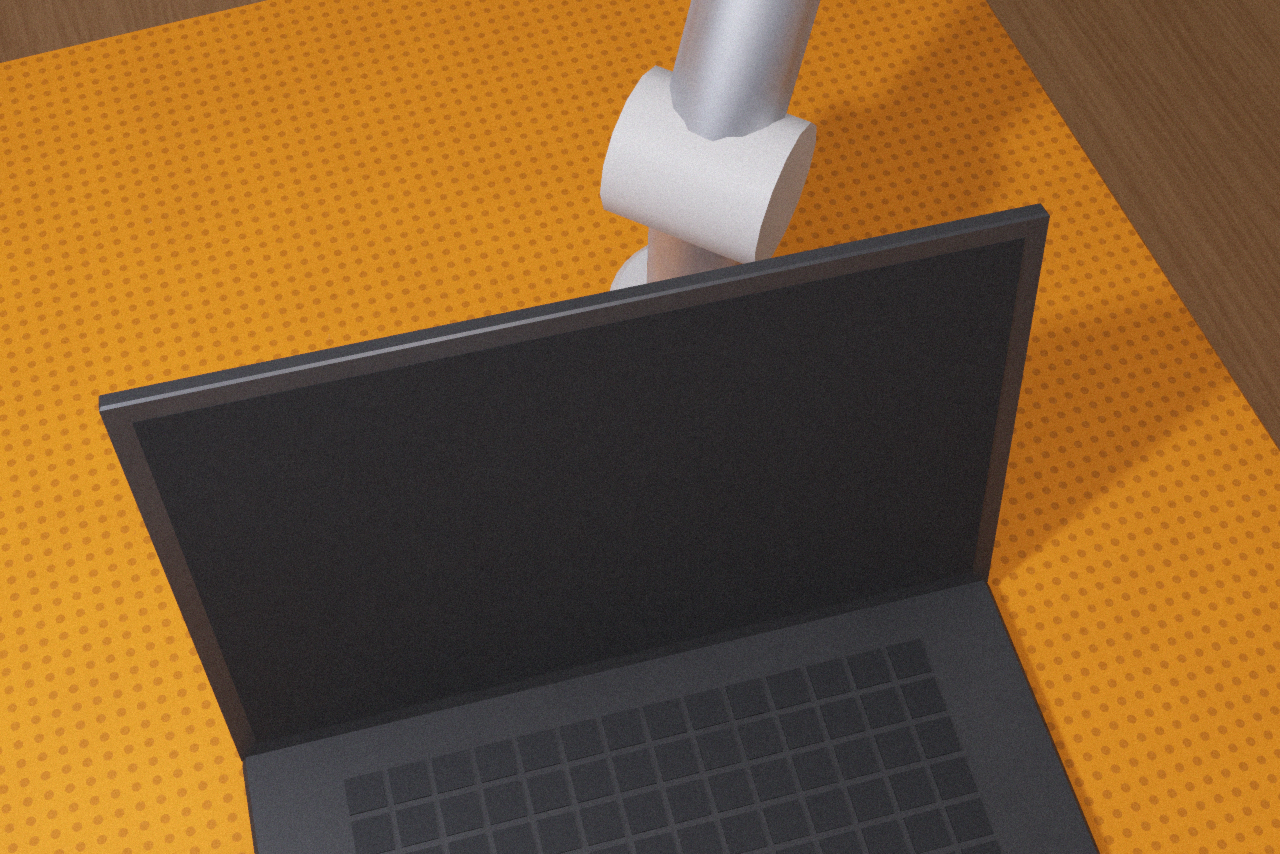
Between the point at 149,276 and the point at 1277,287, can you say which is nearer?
the point at 149,276

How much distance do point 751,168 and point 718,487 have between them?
135mm

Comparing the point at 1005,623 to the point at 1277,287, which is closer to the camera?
the point at 1005,623

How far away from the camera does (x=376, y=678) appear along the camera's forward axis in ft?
2.183

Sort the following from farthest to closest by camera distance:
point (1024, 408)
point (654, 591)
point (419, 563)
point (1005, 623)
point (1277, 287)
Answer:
point (1277, 287)
point (1024, 408)
point (1005, 623)
point (654, 591)
point (419, 563)

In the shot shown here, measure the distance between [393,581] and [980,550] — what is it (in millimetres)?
267

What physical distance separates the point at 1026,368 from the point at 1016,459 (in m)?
0.055

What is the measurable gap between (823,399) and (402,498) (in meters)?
0.168

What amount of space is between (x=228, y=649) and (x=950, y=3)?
57.9cm

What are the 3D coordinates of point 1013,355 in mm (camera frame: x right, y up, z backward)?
(149, 29, -629)

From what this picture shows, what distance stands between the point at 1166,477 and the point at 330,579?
1.356ft

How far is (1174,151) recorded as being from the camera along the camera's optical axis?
1.875 metres

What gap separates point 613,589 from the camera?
0.665 metres

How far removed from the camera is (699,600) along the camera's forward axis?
2.248 feet

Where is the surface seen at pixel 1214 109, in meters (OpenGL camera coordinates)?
(0.698, 0.386, -1.910)

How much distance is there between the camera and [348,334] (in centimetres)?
80.9

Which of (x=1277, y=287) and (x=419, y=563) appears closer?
(x=419, y=563)

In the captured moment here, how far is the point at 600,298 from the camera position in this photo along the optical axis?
1.833 feet

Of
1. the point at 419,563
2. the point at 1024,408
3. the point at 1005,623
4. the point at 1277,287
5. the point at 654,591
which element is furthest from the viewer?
the point at 1277,287

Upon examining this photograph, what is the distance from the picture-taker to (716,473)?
0.631 meters

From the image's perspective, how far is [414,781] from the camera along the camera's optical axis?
67.5cm

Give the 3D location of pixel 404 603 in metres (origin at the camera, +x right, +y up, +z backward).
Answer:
(-0.095, -0.072, -0.637)

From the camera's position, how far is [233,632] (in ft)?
2.044
